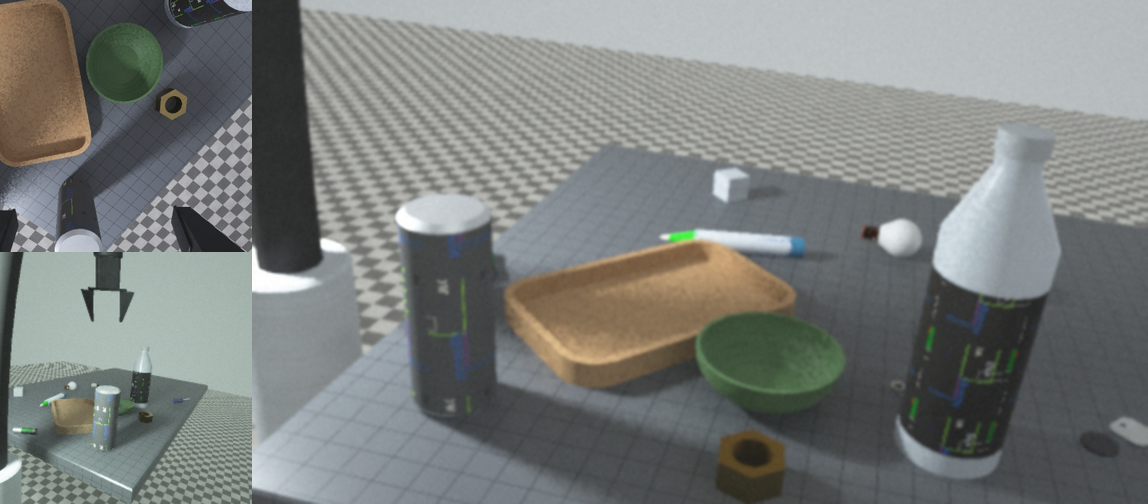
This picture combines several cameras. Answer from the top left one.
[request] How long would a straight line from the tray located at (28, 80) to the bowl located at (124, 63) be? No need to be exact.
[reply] 0.14 metres
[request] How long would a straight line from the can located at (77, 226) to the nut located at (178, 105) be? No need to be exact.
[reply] 0.22 metres
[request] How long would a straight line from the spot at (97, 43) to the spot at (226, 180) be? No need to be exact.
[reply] 1.30 metres
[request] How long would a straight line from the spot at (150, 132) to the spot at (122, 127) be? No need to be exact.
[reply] 0.04 metres
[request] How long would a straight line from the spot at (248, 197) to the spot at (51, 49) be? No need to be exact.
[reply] 1.46 metres
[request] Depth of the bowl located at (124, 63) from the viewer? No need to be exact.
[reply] 0.37 metres
